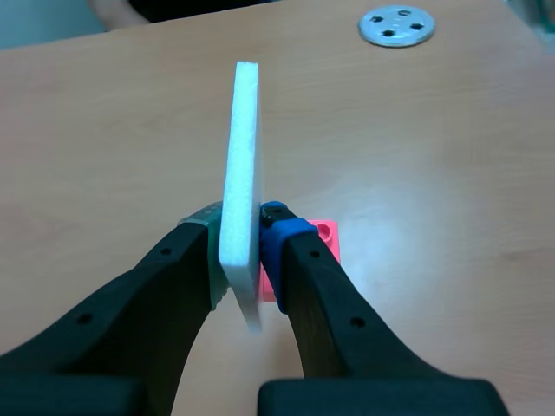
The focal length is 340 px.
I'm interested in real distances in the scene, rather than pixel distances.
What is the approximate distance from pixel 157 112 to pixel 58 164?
4.01 inches

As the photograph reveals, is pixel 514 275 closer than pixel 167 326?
No

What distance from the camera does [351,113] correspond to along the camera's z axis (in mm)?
316

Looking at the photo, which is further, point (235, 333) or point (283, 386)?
point (235, 333)

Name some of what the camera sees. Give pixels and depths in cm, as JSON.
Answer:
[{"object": "white foam card", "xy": [244, 156], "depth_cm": 8.8}]

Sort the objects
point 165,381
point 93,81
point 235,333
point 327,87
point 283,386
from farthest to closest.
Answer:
point 93,81, point 327,87, point 235,333, point 165,381, point 283,386

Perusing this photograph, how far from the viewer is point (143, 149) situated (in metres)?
0.309

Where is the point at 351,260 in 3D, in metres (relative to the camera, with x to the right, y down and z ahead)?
(0.048, 0.038, 0.237)

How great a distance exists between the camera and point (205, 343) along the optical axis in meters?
0.213

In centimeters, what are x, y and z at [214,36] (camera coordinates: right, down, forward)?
(-8.2, -20.2, 40.2)

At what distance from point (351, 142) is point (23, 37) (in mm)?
960

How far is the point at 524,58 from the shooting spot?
335mm

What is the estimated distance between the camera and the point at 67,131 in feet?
1.087

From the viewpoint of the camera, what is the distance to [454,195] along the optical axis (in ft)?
0.853

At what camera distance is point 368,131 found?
303mm

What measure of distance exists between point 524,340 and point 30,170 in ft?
1.331

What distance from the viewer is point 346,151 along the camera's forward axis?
0.292 metres

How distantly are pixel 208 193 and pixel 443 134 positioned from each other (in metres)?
0.209
